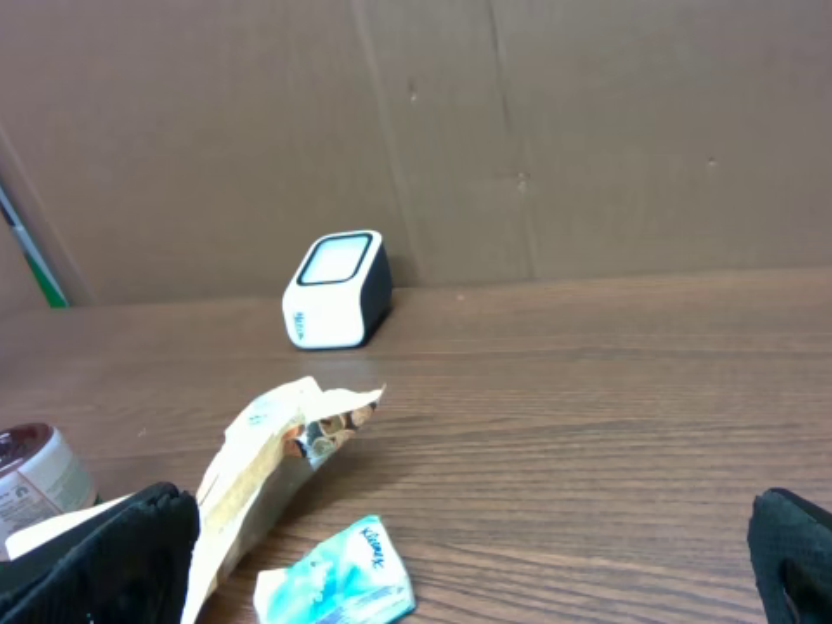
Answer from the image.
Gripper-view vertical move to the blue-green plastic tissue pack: down
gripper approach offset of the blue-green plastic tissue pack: 13 cm
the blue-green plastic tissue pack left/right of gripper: left
